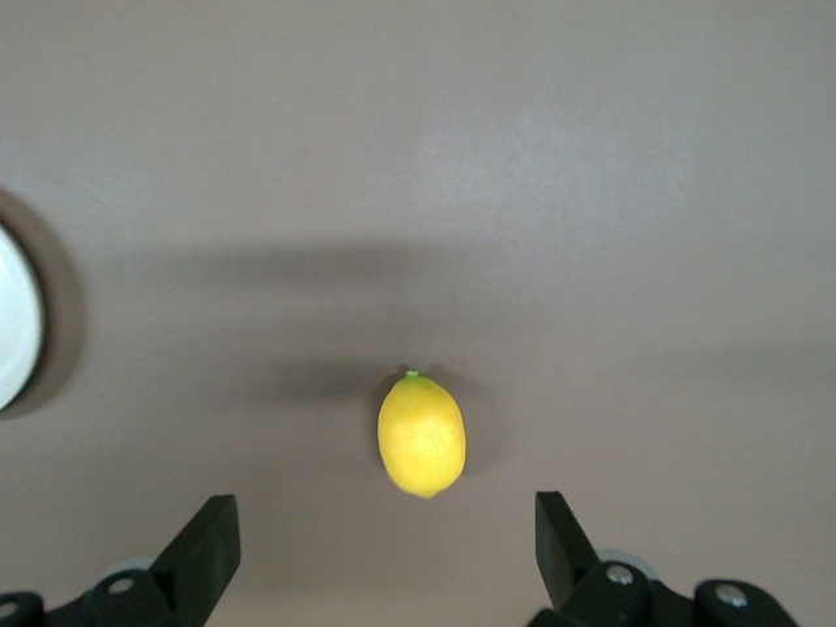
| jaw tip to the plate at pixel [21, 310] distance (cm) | 40 |
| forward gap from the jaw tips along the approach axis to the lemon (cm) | 19 |
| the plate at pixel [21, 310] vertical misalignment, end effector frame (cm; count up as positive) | 4 |
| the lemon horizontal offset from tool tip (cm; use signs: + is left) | -1 |
